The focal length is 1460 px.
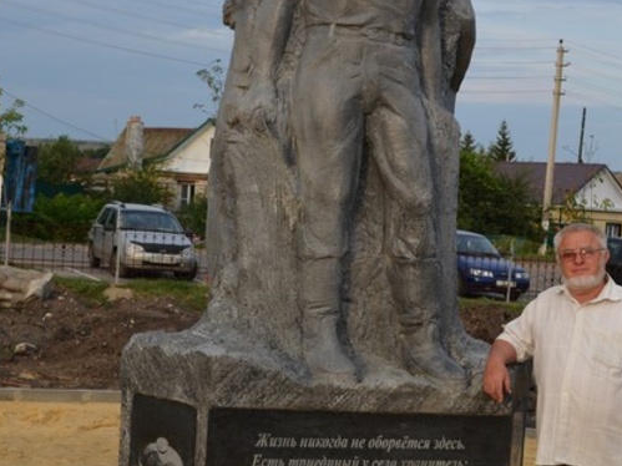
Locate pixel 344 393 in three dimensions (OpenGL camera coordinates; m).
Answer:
(0.12, -0.58, -5.33)

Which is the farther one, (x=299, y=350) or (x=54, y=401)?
(x=54, y=401)

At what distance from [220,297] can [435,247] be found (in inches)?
34.7

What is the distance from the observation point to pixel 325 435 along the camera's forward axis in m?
5.31

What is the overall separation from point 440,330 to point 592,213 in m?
47.2

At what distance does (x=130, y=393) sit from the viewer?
552 cm

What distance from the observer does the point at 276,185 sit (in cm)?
572

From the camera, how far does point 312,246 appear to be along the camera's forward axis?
561 cm

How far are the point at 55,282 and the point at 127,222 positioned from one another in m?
5.19

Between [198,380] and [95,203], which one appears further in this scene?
[95,203]

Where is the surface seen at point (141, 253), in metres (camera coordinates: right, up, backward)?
(-2.70, -0.33, -23.18)

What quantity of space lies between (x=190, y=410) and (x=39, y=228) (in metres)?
26.3

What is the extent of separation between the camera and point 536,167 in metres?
57.7

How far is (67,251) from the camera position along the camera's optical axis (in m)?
30.5

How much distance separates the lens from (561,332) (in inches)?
194

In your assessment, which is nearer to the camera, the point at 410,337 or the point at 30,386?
the point at 410,337

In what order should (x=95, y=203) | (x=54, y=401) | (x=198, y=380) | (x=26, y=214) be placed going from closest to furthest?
(x=198, y=380) < (x=54, y=401) < (x=26, y=214) < (x=95, y=203)

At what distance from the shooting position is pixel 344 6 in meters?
5.67

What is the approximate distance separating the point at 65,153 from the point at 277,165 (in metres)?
45.4

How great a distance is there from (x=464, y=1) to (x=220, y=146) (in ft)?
3.99

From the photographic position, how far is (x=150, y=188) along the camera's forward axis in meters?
35.5

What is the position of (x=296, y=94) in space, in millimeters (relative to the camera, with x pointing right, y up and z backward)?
(-58, 544, -5681)

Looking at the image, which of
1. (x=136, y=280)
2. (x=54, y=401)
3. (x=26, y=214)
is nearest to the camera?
(x=54, y=401)
